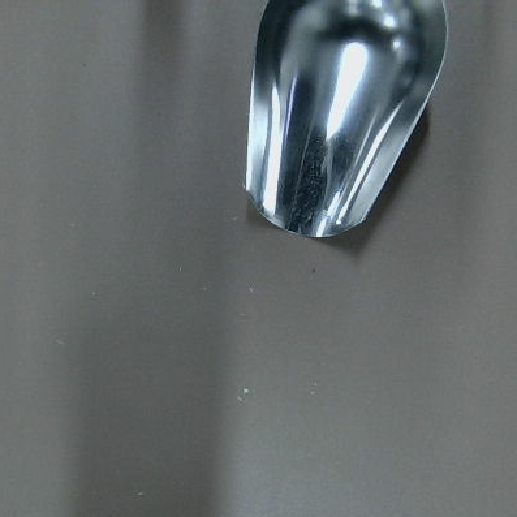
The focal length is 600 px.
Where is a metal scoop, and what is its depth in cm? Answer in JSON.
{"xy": [345, 68], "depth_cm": 32.1}
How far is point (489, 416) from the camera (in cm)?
33.8
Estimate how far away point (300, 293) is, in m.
0.350
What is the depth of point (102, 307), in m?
0.361
